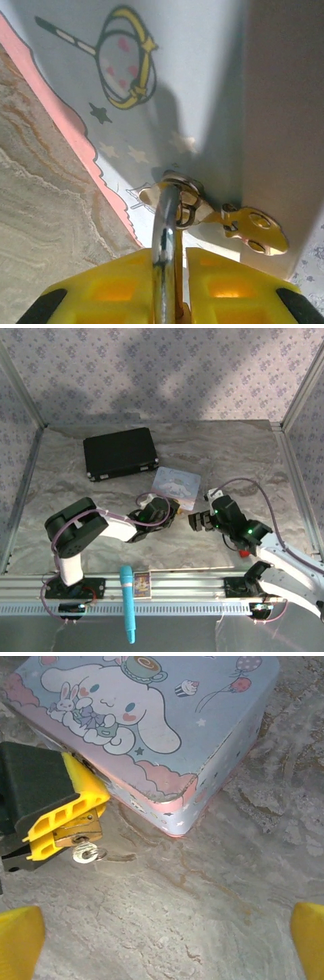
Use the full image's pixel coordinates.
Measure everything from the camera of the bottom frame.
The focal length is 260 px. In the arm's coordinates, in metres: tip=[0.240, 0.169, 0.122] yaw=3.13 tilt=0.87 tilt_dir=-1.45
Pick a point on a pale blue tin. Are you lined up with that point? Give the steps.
Pale blue tin: pixel (150, 717)
Spot straight below the gripper: (190, 926)
Gap right in the picture ≈ -0.013 m
Gap up in the picture ≈ 0.122 m
Picture right, in the arm's axes = (cos(yaw), sin(yaw)) = (cos(3.13), sin(3.13)) = (-1.000, 0.012)
Picture up, in the arm's axes = (-sin(yaw), cos(yaw)) = (-0.012, -1.000)
Move = gap right · picture right + gap up · picture up = -0.013 · (-1.000, 0.012) + 0.122 · (-0.012, -1.000) = (0.012, -0.122) m
New position = tip + move = (0.240, 0.169) + (0.012, -0.122) = (0.252, 0.047) m
Length of the move = √(0.012² + (-0.122)²) = 0.123 m
Lined up (within 0.02 m)? 0.123 ≥ 0.02, so no
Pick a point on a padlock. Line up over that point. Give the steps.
Padlock: pixel (78, 833)
Spot straight below the gripper: (190, 926)
Gap right in the picture ≈ -0.063 m
Gap up in the picture ≈ 0.053 m
Picture right, in the arm's axes = (cos(yaw), sin(yaw)) = (cos(3.13), sin(3.13)) = (-1.000, 0.012)
Picture up, in the arm's axes = (-sin(yaw), cos(yaw)) = (-0.012, -1.000)
Move = gap right · picture right + gap up · picture up = -0.063 · (-1.000, 0.012) + 0.053 · (-0.012, -1.000) = (0.062, -0.054) m
New position = tip + move = (0.240, 0.169) + (0.062, -0.054) = (0.302, 0.115) m
Length of the move = √(0.062² + (-0.054)²) = 0.082 m
Lined up before moving (within 0.02 m)? 0.082 ≥ 0.02, so no
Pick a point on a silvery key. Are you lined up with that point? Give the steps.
Silvery key: pixel (87, 853)
Spot straight below the gripper: (190, 926)
Gap right in the picture ≈ -0.058 m
Gap up in the picture ≈ 0.042 m
Picture right, in the arm's axes = (cos(yaw), sin(yaw)) = (cos(3.13), sin(3.13)) = (-1.000, 0.012)
Picture up, in the arm's axes = (-sin(yaw), cos(yaw)) = (-0.012, -1.000)
Move = gap right · picture right + gap up · picture up = -0.058 · (-1.000, 0.012) + 0.042 · (-0.012, -1.000) = (0.057, -0.043) m
New position = tip + move = (0.240, 0.169) + (0.057, -0.043) = (0.297, 0.126) m
Length of the move = √(0.057² + (-0.043)²) = 0.071 m
Lined up (within 0.02 m)? 0.071 ≥ 0.02, so no
